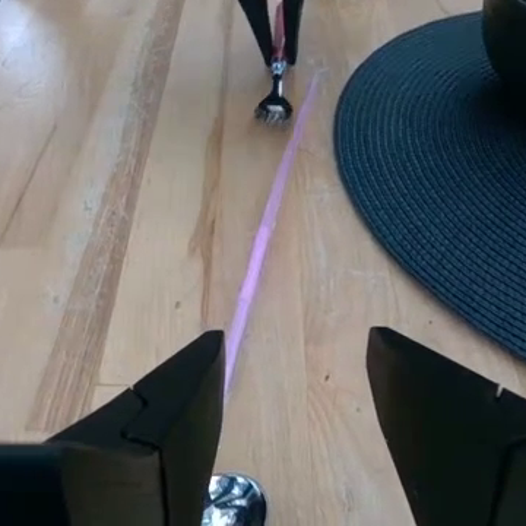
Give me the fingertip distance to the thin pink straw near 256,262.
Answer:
14.5 centimeters.
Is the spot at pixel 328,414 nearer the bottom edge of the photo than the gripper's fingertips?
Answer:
Yes.
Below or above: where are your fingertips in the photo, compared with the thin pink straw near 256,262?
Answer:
Below.
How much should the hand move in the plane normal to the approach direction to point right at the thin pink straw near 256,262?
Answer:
Left: 0.6 centimeters, then down: 3.2 centimeters.
